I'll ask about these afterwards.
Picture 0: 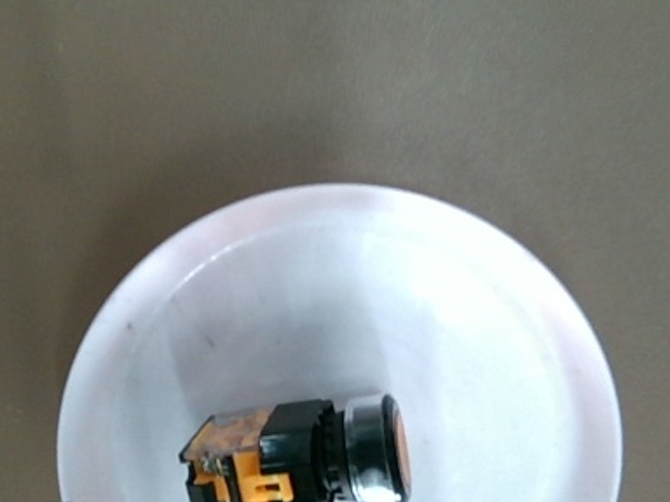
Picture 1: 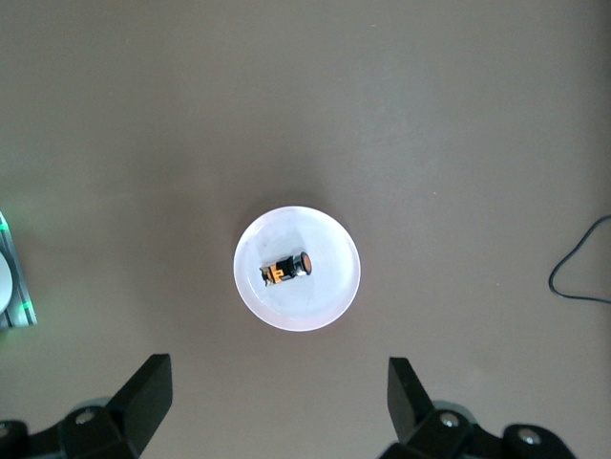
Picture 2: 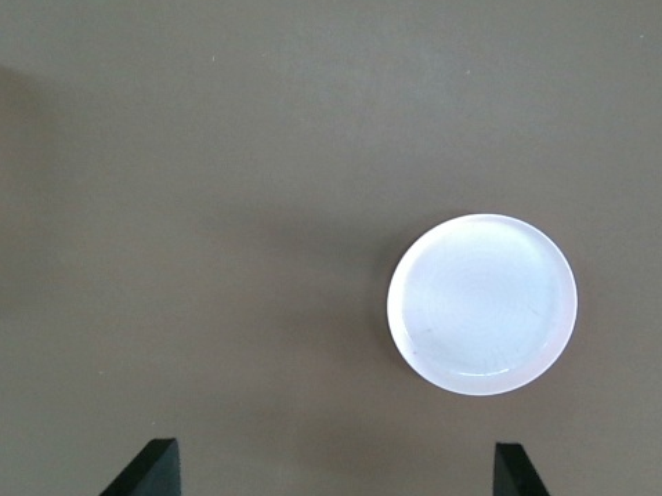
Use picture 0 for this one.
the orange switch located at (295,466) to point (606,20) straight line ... 17 cm
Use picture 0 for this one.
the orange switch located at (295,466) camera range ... 20 cm
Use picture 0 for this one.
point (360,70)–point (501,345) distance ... 10 cm
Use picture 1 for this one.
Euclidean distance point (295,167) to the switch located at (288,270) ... 15 cm
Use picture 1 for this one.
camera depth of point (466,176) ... 51 cm
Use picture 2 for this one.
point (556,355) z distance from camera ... 51 cm
